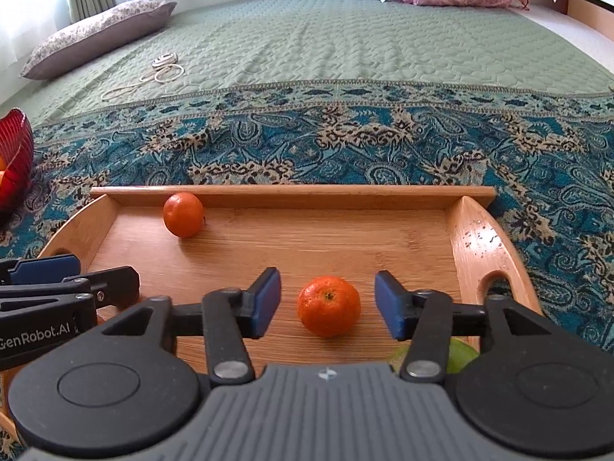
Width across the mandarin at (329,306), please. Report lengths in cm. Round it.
Somewhere near 4 cm.

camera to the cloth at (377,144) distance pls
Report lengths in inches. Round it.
It's roughly 13 in from the lens.

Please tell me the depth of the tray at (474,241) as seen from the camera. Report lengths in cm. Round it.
Around 21 cm.

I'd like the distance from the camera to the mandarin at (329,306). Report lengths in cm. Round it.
About 17 cm.

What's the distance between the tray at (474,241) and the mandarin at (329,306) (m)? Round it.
Around 0.11 m.

